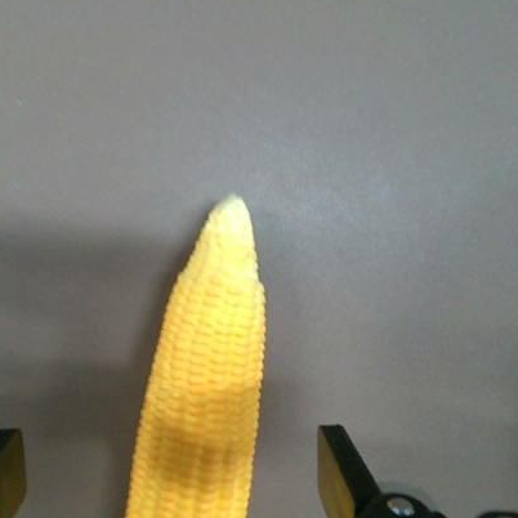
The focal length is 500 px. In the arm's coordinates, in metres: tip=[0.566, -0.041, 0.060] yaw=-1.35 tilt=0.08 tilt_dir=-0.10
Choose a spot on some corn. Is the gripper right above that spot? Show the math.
Corn: pixel (206, 366)
Going straight down, the gripper lands at: (173, 421)
Error right in the picture ≈ 0.012 m
Error up in the picture ≈ 0.019 m
Picture right, in the arm's axes = (cos(yaw), sin(yaw)) = (cos(-1.35), sin(-1.35)) = (0.219, -0.976)
Picture up, in the arm's axes = (-sin(yaw), cos(yaw)) = (0.976, 0.219)
Move = error right × picture right + error up × picture up = 0.012 × (0.219, -0.976) + 0.019 × (0.976, 0.219) = (0.021, -0.008) m
Goal = tip + move = (0.566, -0.041) + (0.021, -0.008) = (0.587, -0.049) m
Length of the move = √(0.021² + (-0.008)²) = 0.022 m
Lined up (within 0.02 m)? 0.022 ≥ 0.02, so no
